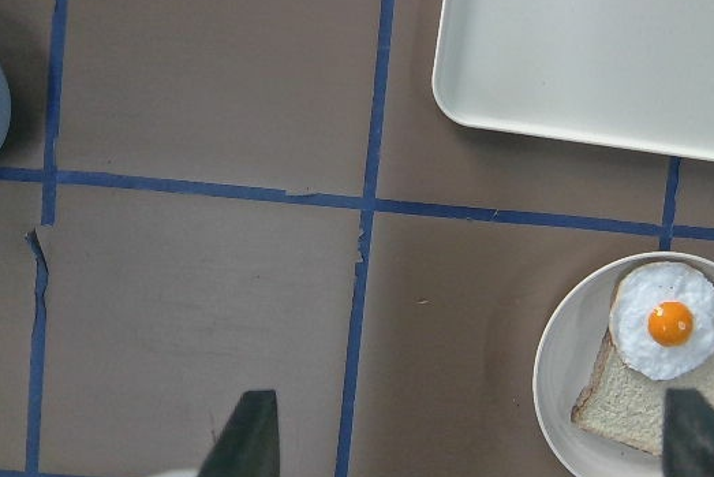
Pushing it away from the image centre, which direction does the plate seen at <625, 473> go: left or right?
(A) left
(B) right
(B) right

If a grasp were aimed at the exact centre of this view, on which side of the plate seen at <625, 473> would the gripper close, right or left?
(A) left
(B) right
(A) left

